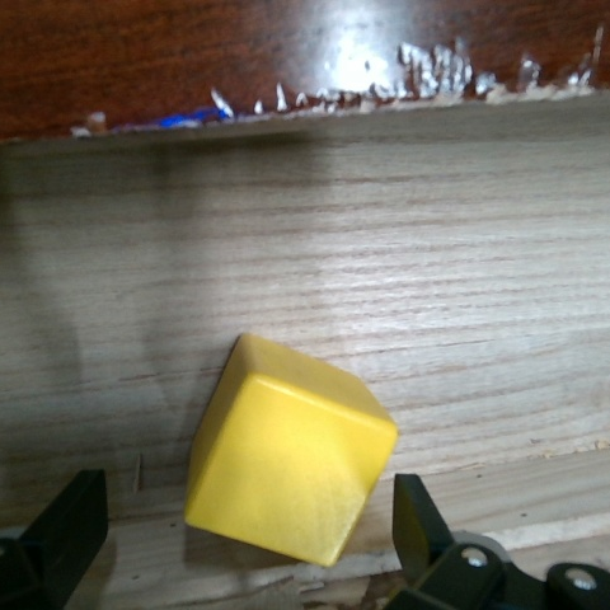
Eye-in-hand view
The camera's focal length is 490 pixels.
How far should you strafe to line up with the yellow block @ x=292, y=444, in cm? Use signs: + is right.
+1.2

